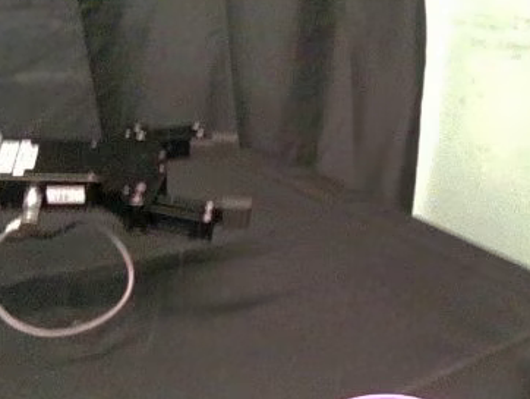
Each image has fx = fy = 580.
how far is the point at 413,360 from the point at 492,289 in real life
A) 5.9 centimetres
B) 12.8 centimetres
B
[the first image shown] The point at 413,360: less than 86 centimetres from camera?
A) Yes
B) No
A
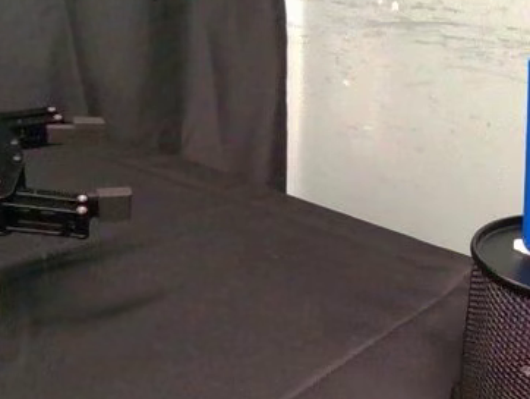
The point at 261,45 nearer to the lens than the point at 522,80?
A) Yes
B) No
B
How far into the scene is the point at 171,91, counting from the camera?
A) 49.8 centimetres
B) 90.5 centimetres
B
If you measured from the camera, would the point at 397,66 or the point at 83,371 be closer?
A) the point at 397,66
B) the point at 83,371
B
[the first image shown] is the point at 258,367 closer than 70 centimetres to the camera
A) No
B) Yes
B
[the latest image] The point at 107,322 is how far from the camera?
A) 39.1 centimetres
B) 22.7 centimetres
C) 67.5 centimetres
A
